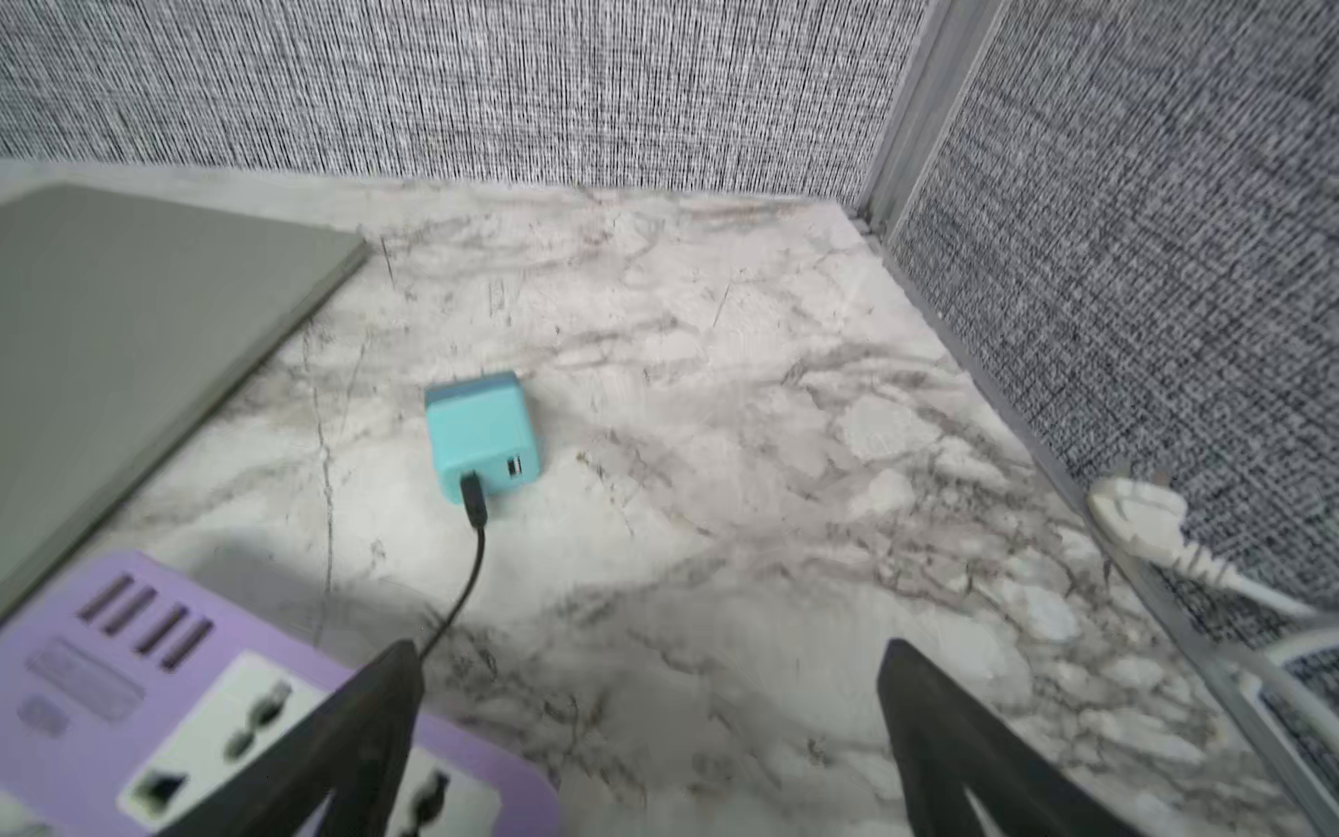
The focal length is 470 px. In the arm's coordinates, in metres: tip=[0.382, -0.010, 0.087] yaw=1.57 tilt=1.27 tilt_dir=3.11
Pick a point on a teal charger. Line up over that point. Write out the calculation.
Teal charger: pixel (481, 436)
Spot straight below the gripper: (634, 762)
Gap right in the image ≈ -0.067 m
Gap up in the image ≈ 0.094 m
Image right, in the arm's axes = (cos(yaw), sin(yaw)) = (cos(1.57), sin(1.57)) = (0.001, 1.000)
Image up, in the arm's axes = (-sin(yaw), cos(yaw)) = (-1.000, 0.001)
Move = gap right * image right + gap up * image up = -0.067 * (0.001, 1.000) + 0.094 * (-1.000, 0.001) = (-0.094, -0.067) m
Target = tip + move = (0.382, -0.010) + (-0.094, -0.067) = (0.288, -0.077) m
Length of the move = sqrt((-0.094)^2 + (-0.067)^2) = 0.115 m
Lined up before moving (within 0.02 m)? 0.115 >= 0.02, so no
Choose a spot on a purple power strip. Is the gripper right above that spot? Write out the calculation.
Purple power strip: pixel (217, 697)
Spot straight below the gripper: (634, 762)
Gap right in the image ≈ -0.112 m
Gap up in the image ≈ 0.005 m
Image right, in the arm's axes = (cos(yaw), sin(yaw)) = (cos(1.57), sin(1.57)) = (0.001, 1.000)
Image up, in the arm's axes = (-sin(yaw), cos(yaw)) = (-1.000, 0.001)
Move = gap right * image right + gap up * image up = -0.112 * (0.001, 1.000) + 0.005 * (-1.000, 0.001) = (-0.005, -0.112) m
Target = tip + move = (0.382, -0.010) + (-0.005, -0.112) = (0.377, -0.122) m
Length of the move = sqrt((-0.005)^2 + (-0.112)^2) = 0.112 m
Lined up (within 0.02 m)? 0.112 >= 0.02, so no
